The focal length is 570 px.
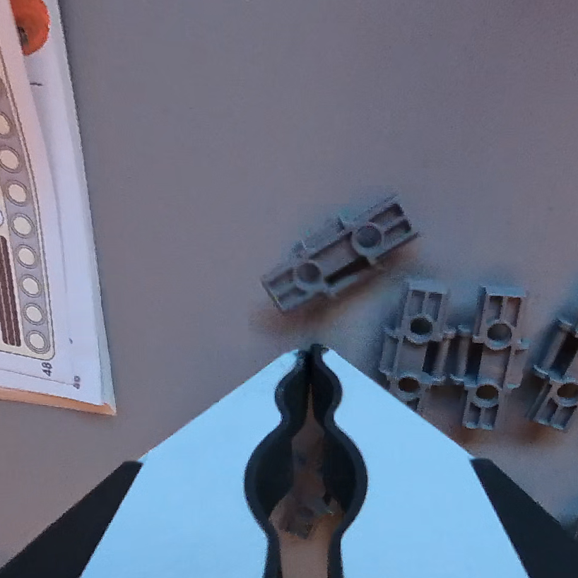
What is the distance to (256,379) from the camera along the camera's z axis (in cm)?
11.7

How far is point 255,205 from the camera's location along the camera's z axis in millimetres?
146

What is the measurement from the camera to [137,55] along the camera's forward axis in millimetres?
142

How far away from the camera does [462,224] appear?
0.448ft

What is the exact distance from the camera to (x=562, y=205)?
0.429 ft

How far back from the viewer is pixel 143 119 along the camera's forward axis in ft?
0.477

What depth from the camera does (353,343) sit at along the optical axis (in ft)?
0.492

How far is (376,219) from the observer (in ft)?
0.450

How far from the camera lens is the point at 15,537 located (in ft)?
0.653

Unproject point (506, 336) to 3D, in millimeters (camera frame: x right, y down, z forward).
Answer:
(53, 13, 135)
